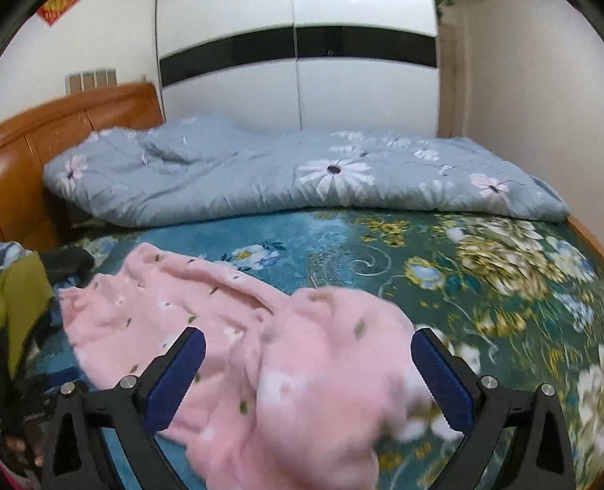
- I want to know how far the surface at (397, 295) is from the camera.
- That's 349mm.
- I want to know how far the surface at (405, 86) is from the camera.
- That's 1378mm.
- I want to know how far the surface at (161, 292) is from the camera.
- That's 364mm.
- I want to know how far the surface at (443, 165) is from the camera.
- That's 625mm.
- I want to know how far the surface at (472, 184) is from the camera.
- That's 534mm.
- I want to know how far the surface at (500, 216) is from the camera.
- That's 523mm.
